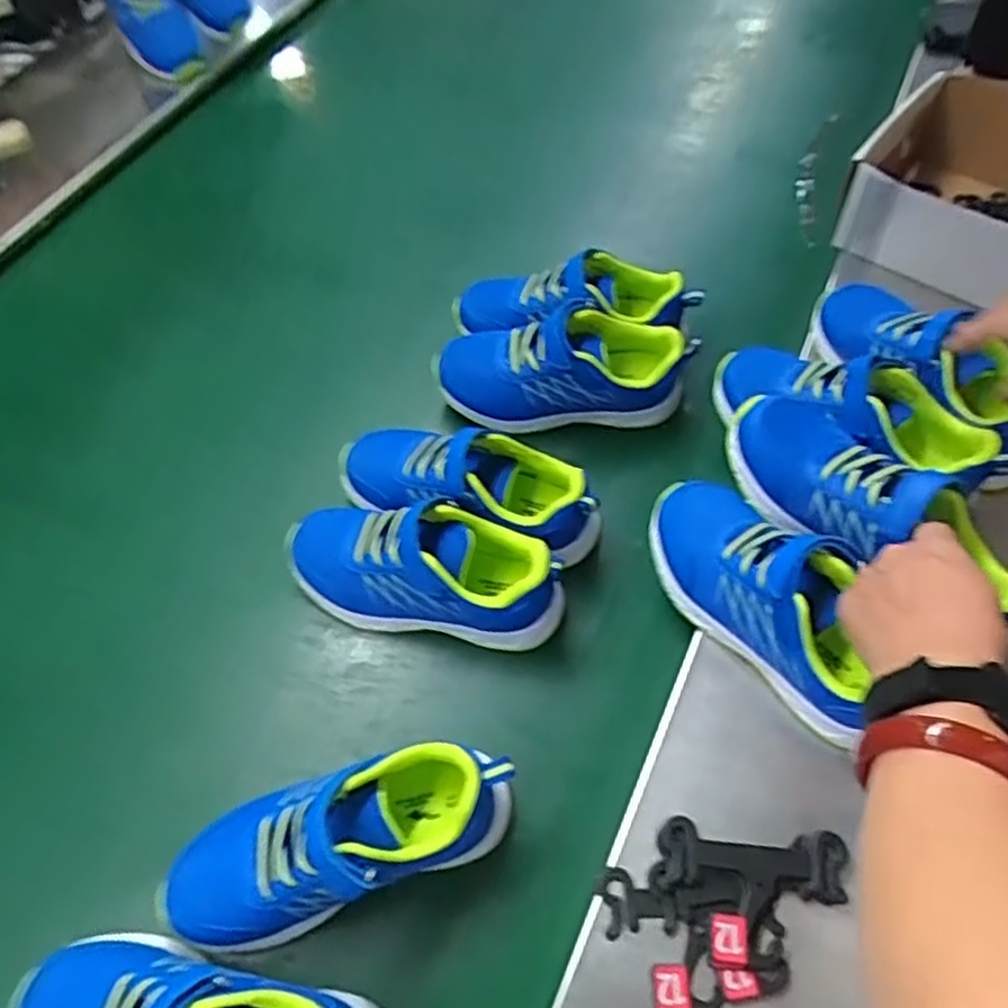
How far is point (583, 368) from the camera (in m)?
0.59
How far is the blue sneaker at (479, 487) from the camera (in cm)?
57.2
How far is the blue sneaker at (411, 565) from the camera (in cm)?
53.9
